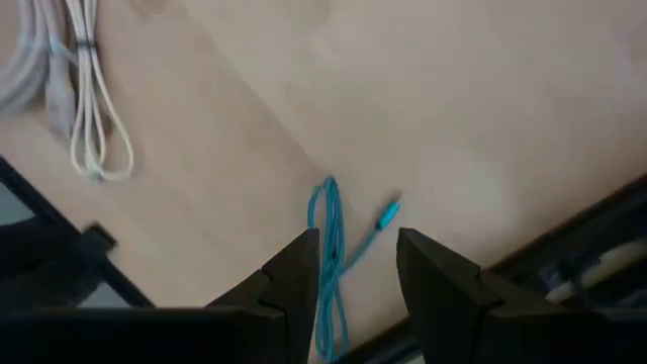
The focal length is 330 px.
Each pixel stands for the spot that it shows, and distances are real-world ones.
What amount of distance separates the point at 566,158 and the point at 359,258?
0.519 feet

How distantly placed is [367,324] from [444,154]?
0.150 m

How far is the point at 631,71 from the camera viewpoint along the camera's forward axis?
0.200m

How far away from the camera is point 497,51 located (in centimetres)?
20.3

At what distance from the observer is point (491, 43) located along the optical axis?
7.94 inches

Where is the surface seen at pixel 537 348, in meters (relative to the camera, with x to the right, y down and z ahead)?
(0.030, 0.023, 0.045)

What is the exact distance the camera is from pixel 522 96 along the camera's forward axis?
0.209 m

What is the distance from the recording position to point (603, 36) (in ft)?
0.643

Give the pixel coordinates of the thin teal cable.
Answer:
(331,265)

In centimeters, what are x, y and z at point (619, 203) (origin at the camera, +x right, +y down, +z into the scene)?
(19.4, 1.3, 21.3)

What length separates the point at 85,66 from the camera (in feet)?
0.717

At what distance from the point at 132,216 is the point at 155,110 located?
3.48 inches

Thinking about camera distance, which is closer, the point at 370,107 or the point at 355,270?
the point at 370,107

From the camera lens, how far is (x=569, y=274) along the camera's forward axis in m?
0.221

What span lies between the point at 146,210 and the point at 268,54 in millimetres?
154

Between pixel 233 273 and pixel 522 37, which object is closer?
pixel 522 37

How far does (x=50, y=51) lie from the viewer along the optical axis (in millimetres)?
213

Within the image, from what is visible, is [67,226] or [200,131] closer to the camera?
[200,131]
